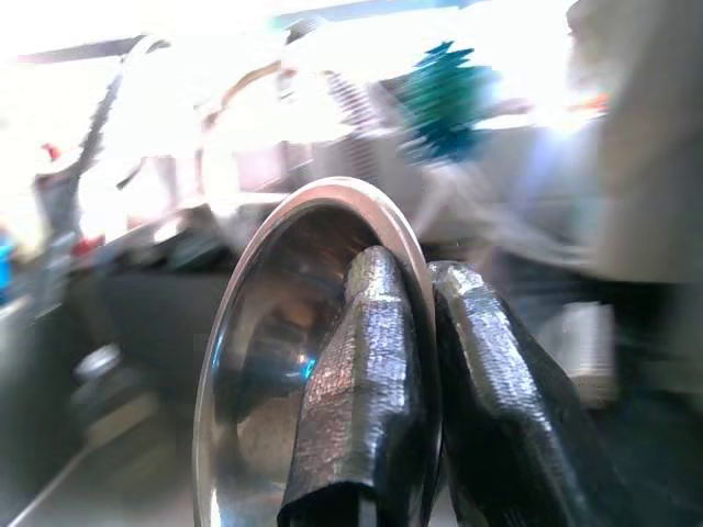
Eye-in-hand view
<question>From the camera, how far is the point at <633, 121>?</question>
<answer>28.5 cm</answer>
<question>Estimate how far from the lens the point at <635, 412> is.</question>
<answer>26.3 cm</answer>
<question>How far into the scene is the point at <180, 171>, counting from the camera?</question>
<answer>50.2 cm</answer>
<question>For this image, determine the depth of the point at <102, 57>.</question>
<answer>52.2 cm</answer>
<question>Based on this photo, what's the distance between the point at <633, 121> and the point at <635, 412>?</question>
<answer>18.3 cm</answer>
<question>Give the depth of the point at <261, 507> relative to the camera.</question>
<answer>14.9 cm</answer>
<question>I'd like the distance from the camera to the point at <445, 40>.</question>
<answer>31.6 cm</answer>
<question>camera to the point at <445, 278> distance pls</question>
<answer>8.3 cm</answer>
